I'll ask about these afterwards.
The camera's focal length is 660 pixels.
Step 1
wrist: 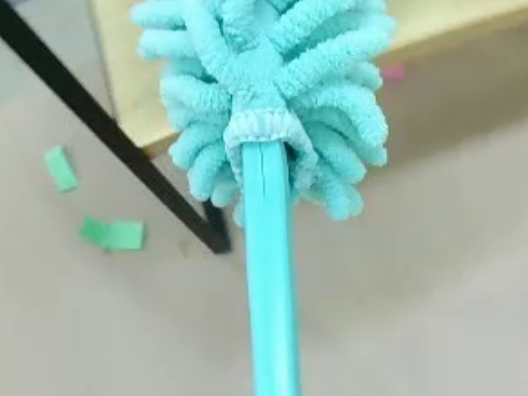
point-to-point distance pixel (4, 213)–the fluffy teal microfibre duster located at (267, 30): 0.42 m
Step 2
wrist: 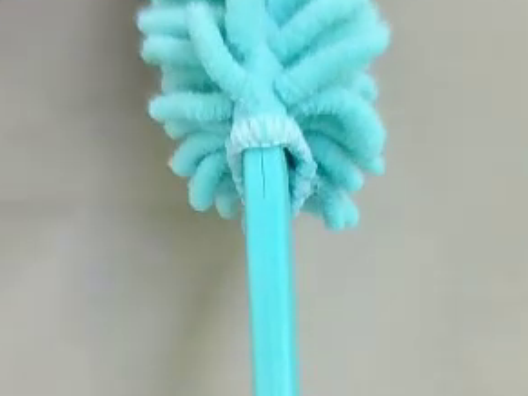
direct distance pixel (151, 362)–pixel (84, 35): 0.17 m
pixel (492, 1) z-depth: 0.39 m
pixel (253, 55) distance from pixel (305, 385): 0.21 m
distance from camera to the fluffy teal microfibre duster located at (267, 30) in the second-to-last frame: 0.14 m
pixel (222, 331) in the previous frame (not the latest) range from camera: 0.43 m
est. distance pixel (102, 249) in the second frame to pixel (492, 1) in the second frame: 0.28 m
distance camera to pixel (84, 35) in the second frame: 0.33 m
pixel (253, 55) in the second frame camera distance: 0.14 m
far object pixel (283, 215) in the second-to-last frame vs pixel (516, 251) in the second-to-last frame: pixel (516, 251) in the second-to-last frame
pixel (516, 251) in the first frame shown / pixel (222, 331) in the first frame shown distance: 0.20 m
